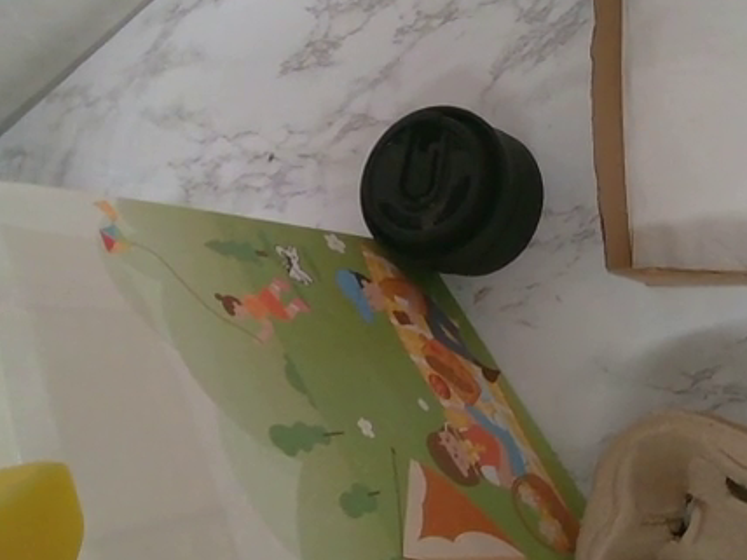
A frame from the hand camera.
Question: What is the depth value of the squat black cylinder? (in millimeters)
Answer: The camera is 355 millimeters from the squat black cylinder.

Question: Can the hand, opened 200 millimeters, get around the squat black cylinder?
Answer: Yes

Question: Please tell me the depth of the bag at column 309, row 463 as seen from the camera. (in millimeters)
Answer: About 237 millimeters from the camera.

